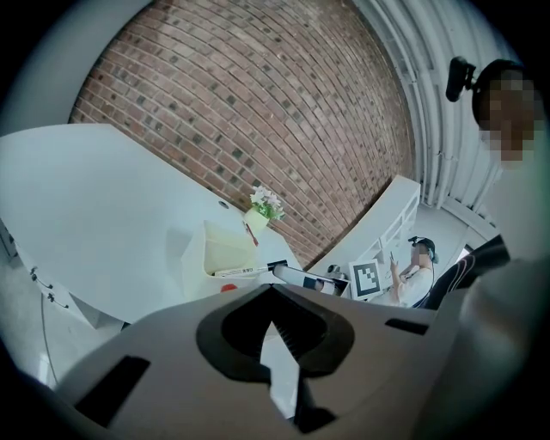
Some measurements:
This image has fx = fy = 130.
<question>What is the depth value of the spot at (216, 145)?
[A] 10 inches
[B] 94 inches
[C] 21 inches
[D] 44 inches</question>
<answer>C</answer>
<question>How far apart are the holder at (226, 250) and the pen at (243, 271) in real space, point to point? No need to be exact.</question>
<answer>2 inches</answer>
<question>Between the holder at (226, 250) and the spot at (329, 141), which is further from where the shot was taken?
[A] the holder at (226, 250)
[B] the spot at (329, 141)</question>
<answer>B</answer>
<question>Next: the spot at (356, 310) or the spot at (174, 293), which is closer to the camera?
[A] the spot at (356, 310)
[B] the spot at (174, 293)</question>
<answer>A</answer>
<question>What is the depth value of the pen at (243, 271)?
[A] 9 inches
[B] 6 inches</question>
<answer>A</answer>
<question>From this vantage point, how far off is the spot at (177, 119)?
[A] 35 inches
[B] 24 inches
[C] 16 inches</question>
<answer>C</answer>
